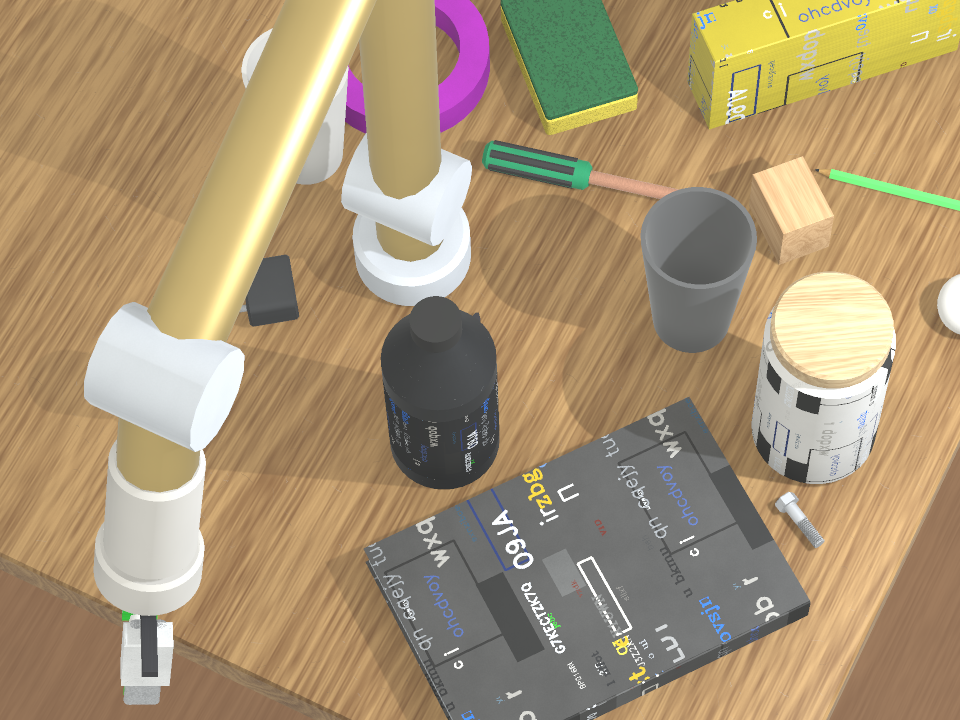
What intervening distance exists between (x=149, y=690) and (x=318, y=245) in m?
0.364

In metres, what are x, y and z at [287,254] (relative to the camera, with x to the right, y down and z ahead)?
(-0.124, -0.068, 1.931)

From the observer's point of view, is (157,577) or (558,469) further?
(558,469)

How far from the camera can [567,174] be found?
193.3cm

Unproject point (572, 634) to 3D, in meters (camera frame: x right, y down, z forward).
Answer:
(0.055, 0.163, 1.788)

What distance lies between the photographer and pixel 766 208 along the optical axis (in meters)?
1.900

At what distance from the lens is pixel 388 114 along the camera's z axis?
1734 mm

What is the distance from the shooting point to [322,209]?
6.382 ft

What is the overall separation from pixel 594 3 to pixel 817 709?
0.500m

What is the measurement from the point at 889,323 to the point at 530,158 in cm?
30.7

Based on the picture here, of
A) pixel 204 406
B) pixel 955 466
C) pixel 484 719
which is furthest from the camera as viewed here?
pixel 955 466

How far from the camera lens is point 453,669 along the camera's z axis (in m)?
1.779

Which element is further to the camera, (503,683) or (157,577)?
(503,683)

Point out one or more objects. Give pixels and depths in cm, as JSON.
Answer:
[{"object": "screwdriver", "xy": [559, 170], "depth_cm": 193.2}, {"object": "block", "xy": [791, 210], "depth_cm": 189.0}]

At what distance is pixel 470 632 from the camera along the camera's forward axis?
1790 millimetres

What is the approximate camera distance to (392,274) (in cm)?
188.3

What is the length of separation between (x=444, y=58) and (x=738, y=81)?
0.204 m

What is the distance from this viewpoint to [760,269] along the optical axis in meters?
1.919
